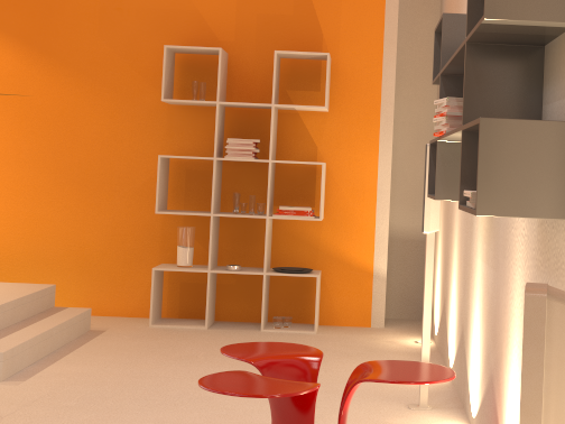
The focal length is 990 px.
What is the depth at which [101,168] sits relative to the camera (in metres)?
7.62

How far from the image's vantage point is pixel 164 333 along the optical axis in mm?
6973

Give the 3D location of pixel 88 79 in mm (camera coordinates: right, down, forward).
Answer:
(-1454, -1004, 7607)

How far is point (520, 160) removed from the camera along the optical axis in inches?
103

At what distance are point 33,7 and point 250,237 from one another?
7.81ft

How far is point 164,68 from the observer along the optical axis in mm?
7152

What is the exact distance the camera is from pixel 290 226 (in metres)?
7.53

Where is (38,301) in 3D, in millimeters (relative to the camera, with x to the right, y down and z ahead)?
(-1563, 567, 6687)

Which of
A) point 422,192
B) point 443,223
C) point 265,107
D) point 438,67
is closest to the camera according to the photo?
point 438,67

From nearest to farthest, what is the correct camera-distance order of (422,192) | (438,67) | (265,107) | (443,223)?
(438,67) → (443,223) → (265,107) → (422,192)

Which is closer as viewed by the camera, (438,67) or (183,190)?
(438,67)

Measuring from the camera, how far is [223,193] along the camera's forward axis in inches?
297

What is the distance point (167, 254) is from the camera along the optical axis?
25.0ft

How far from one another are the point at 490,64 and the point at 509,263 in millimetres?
891

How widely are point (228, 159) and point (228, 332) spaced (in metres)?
1.21

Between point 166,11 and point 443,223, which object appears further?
point 166,11

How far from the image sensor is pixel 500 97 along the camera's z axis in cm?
307

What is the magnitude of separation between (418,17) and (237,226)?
7.29 ft

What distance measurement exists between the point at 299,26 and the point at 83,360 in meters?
2.98

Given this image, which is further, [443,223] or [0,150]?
[0,150]

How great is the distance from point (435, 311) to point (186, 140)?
2.25 m

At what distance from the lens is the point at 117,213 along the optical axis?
7.63 m

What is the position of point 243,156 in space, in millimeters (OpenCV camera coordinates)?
(-272, -398, 7152)
